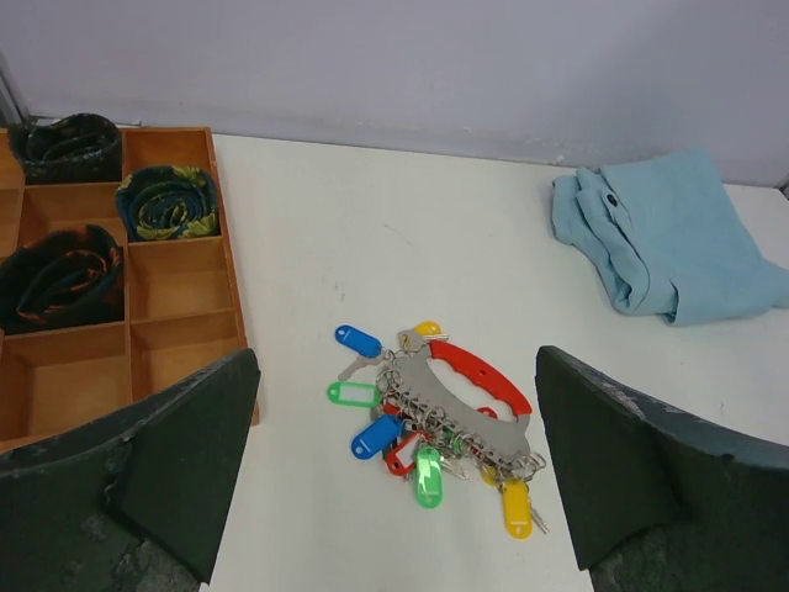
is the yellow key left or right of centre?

right

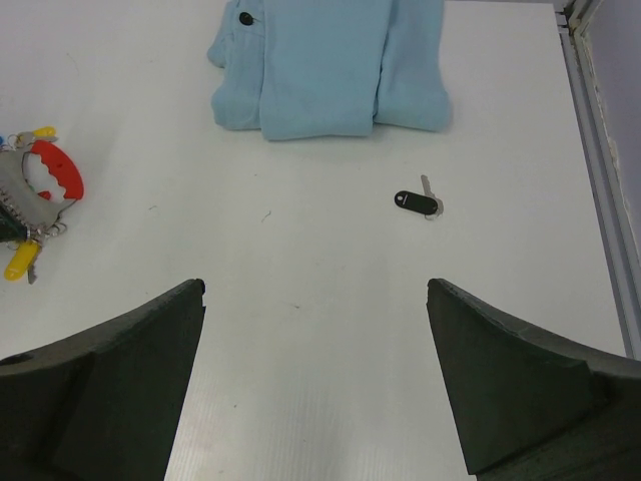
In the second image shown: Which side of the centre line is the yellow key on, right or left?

left

